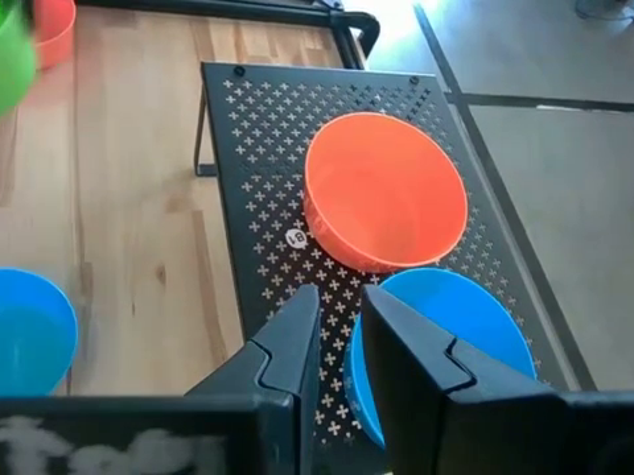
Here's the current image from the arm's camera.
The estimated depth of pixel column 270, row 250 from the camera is 29.4 cm.
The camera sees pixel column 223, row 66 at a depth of 35.1 cm.
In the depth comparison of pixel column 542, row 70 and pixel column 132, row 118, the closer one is pixel column 132, row 118.
